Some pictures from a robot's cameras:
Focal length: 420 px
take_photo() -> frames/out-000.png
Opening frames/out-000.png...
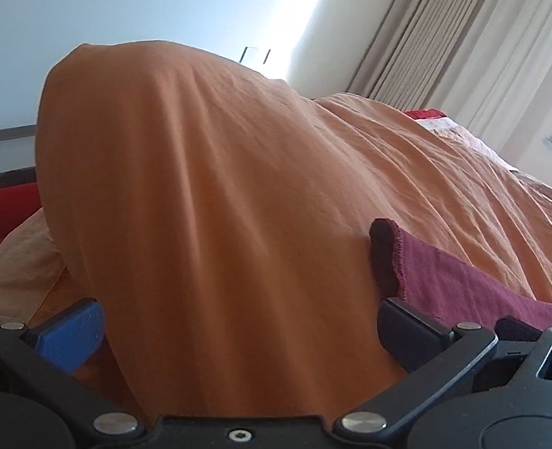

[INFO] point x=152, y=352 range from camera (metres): 0.187
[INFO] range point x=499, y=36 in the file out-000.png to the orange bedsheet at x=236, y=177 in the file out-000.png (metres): 2.809
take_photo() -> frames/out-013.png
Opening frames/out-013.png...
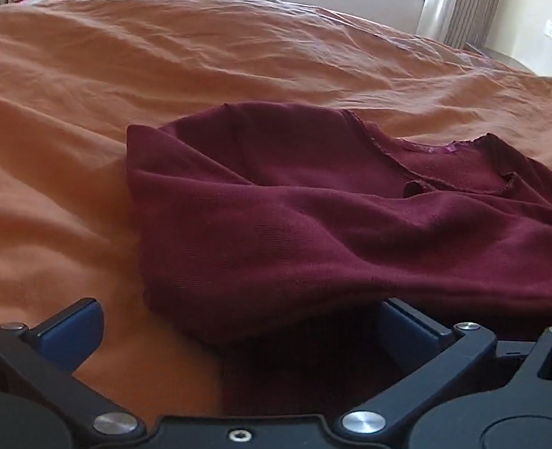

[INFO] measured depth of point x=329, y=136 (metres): 0.326
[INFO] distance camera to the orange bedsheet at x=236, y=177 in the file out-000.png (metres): 0.225
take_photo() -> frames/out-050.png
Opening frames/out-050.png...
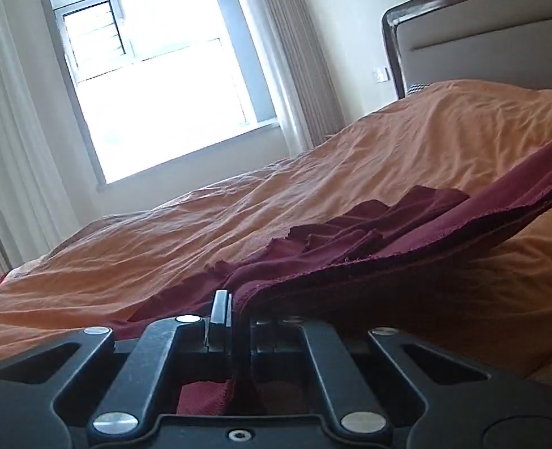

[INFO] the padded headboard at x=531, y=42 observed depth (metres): 1.342
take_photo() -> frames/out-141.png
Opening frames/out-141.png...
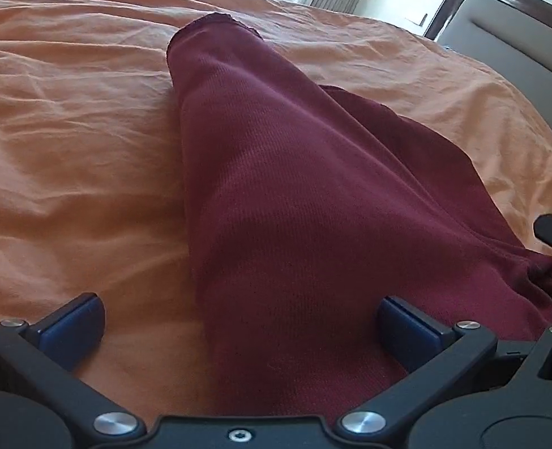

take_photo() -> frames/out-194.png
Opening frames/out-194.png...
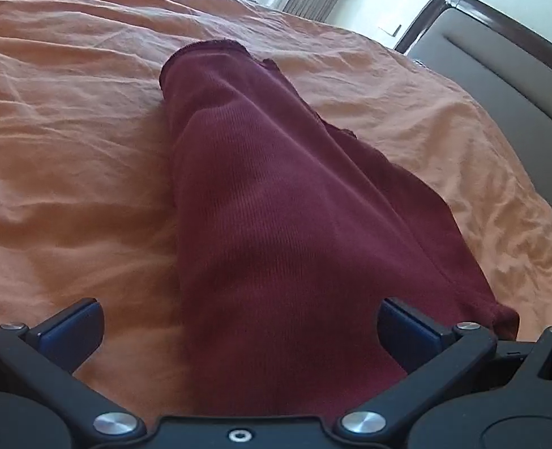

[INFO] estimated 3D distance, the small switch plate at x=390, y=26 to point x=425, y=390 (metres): 2.559
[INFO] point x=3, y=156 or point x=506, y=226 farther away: point x=506, y=226
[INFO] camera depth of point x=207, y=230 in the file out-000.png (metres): 0.203
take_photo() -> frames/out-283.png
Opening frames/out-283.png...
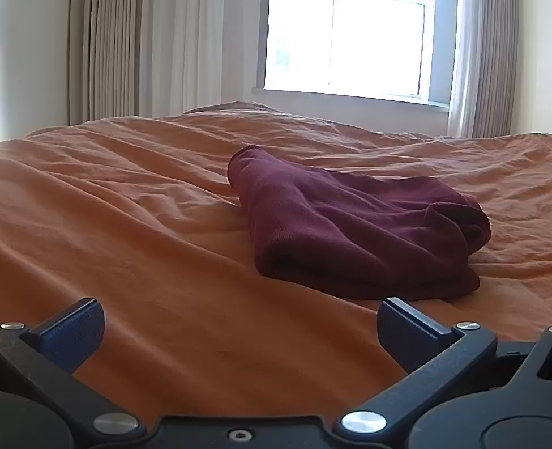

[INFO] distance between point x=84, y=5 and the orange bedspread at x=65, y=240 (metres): 3.006
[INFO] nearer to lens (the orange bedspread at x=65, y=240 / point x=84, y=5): orange bedspread at x=65, y=240
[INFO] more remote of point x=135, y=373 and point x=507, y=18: point x=507, y=18
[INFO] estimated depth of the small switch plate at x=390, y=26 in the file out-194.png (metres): 2.242
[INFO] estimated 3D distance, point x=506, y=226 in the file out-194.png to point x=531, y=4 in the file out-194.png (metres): 1.530
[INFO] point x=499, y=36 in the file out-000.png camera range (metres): 2.293
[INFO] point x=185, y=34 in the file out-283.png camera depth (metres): 2.693
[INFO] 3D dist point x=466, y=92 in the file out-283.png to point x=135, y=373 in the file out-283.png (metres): 3.101
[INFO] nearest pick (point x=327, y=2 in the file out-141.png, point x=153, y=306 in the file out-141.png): point x=153, y=306 in the file out-141.png
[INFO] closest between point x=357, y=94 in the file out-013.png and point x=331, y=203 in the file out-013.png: point x=331, y=203 in the file out-013.png
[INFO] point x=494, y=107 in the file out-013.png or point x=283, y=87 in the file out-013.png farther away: point x=494, y=107 in the file out-013.png
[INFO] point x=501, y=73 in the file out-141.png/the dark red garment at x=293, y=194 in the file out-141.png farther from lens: point x=501, y=73 in the file out-141.png
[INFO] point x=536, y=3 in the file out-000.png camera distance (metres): 2.057
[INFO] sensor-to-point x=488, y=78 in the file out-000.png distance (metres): 2.409
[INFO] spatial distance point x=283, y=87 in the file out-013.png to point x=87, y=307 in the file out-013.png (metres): 0.316
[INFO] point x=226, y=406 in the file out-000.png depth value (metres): 0.173
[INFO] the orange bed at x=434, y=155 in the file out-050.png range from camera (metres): 0.867
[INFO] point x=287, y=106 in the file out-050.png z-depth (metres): 3.159
